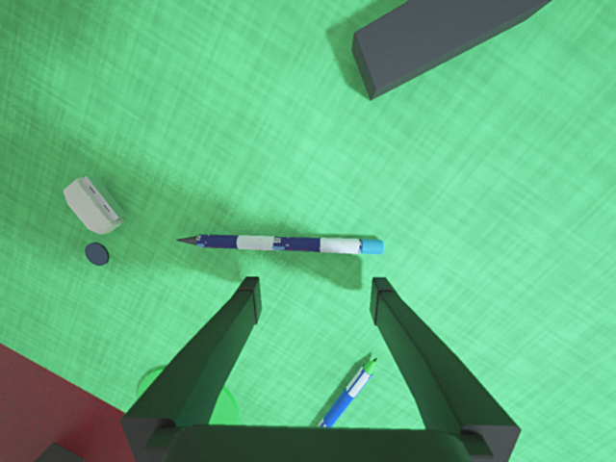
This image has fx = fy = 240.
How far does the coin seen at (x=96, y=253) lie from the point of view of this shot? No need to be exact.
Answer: roughly 192 millimetres
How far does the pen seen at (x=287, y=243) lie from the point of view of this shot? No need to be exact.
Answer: roughly 164 millimetres
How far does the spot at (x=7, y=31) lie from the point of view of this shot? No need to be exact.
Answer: roughly 157 millimetres
